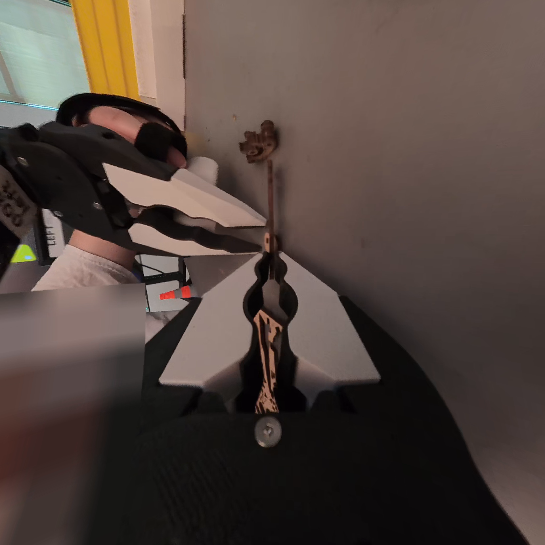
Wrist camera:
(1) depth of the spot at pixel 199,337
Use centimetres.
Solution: Looks like 7.8 cm.
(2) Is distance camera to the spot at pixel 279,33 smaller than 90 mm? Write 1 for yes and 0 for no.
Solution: 0
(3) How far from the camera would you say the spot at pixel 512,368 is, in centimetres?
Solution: Estimated at 6.6 cm.
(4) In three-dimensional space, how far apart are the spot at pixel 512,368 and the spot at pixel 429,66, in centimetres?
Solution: ~9.4 cm
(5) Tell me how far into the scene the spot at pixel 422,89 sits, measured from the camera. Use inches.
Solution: Close to 2.9 in.
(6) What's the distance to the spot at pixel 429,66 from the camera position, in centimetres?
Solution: That's 7.1 cm.
